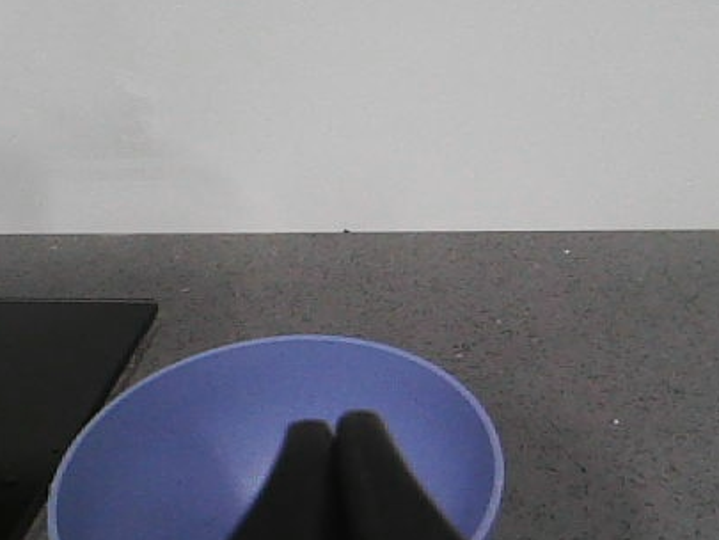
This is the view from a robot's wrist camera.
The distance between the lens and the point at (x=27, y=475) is 40 cm.
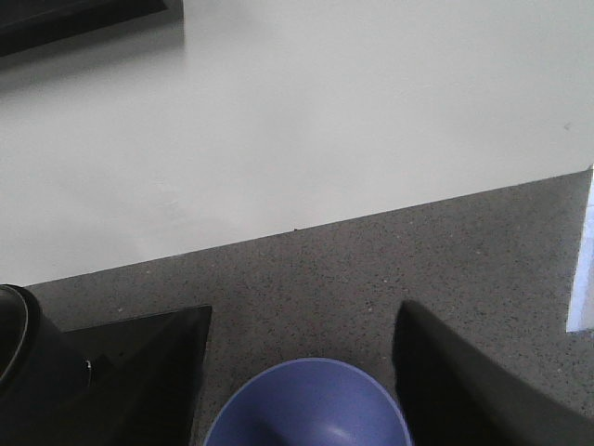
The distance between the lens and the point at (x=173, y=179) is 55 cm.
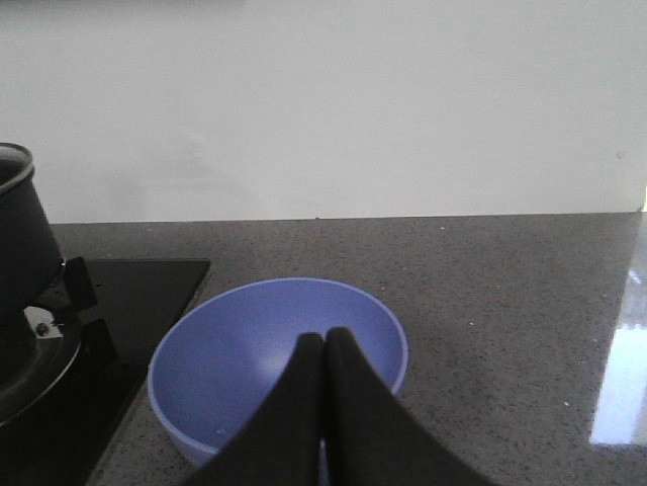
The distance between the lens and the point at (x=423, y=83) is 53 cm.
